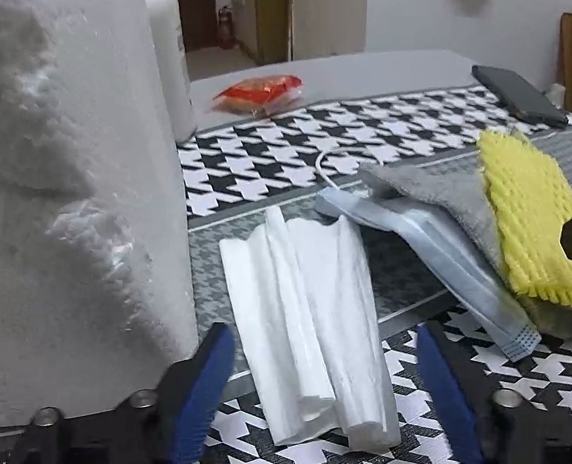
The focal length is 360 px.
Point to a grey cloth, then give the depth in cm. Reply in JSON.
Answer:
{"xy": [438, 191], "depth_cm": 14.5}

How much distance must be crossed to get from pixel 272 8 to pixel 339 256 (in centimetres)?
274.5

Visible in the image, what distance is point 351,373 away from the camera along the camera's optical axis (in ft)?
0.388

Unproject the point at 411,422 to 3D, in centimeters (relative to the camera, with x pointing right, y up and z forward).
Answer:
(5.0, -8.0, 12.7)

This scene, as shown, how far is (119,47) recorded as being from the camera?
0.340 ft

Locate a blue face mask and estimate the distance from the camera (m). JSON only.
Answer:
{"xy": [442, 260], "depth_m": 0.141}

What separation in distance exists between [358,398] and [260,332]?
6.2 centimetres

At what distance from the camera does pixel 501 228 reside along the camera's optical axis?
0.136 meters

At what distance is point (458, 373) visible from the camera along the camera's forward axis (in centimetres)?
8.1

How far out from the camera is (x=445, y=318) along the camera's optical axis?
162 millimetres

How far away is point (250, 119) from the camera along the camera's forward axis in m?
0.330

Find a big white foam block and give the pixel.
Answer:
(14,202)

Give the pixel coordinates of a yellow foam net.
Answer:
(535, 219)

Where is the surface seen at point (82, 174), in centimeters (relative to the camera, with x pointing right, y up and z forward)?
(-4.5, 1.3, 6.9)

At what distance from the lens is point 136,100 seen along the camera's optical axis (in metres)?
0.127

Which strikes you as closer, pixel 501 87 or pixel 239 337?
pixel 239 337

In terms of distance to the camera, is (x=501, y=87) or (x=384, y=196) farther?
(x=501, y=87)

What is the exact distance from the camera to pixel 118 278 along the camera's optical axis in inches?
3.30

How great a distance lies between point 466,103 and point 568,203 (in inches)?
9.52

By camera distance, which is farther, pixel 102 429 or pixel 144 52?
pixel 144 52

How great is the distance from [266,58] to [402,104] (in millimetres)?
2594

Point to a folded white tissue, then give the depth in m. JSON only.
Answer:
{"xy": [315, 324], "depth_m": 0.137}
